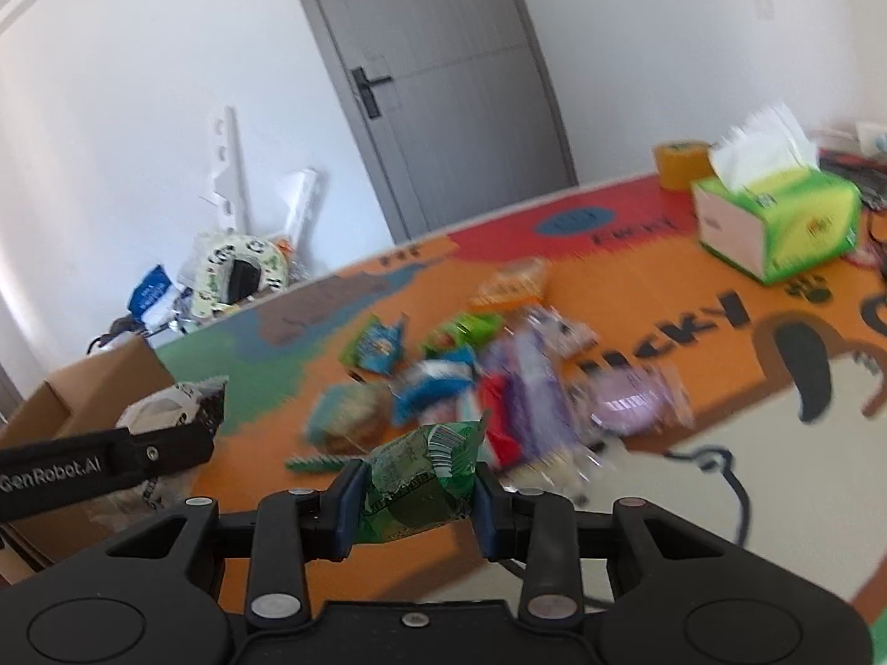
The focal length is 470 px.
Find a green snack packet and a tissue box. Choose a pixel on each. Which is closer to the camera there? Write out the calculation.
Green snack packet: pixel (470, 328), depth: about 31.6 cm
Tissue box: pixel (795, 220), depth: about 24.6 cm
Depths: 24.6 < 31.6
Closer: tissue box
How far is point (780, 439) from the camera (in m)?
0.178
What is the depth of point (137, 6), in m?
1.341
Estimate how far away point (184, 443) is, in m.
0.142
